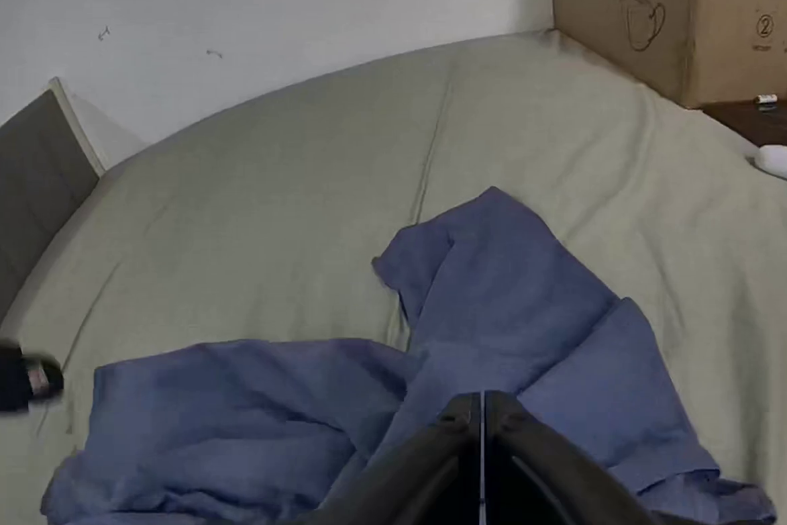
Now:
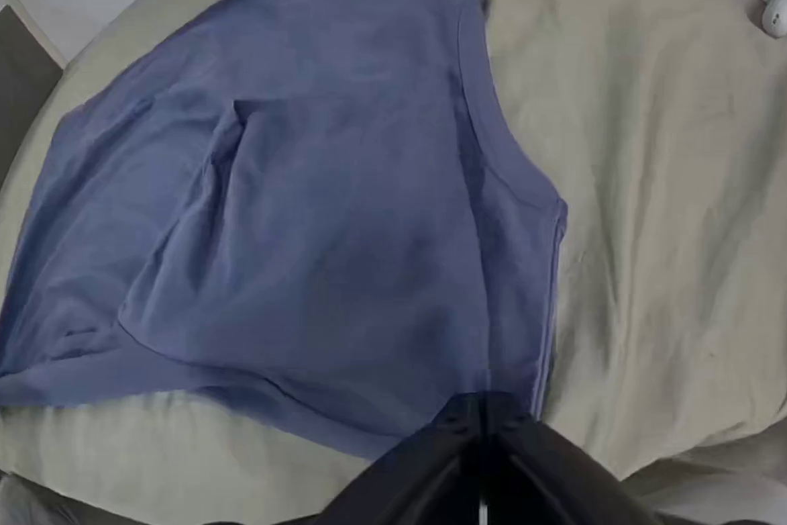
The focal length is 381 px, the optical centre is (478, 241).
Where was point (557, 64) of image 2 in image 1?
[693, 393]
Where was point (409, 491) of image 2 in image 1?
on the gripper
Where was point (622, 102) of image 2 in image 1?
[751, 434]
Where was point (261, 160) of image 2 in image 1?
hidden
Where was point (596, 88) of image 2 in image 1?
[729, 420]
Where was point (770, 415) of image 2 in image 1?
out of view
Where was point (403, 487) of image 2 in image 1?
on the gripper
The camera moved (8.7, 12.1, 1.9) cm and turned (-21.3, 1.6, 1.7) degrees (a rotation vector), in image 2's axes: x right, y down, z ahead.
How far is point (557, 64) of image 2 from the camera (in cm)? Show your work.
In image 1: (693, 393)
Lens distortion: too large to triangulate
Estimated depth ≈ 21.8 cm
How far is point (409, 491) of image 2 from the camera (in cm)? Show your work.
In image 1: it moves with the camera, so can't triangulate
Estimated depth ≈ 6.2 cm
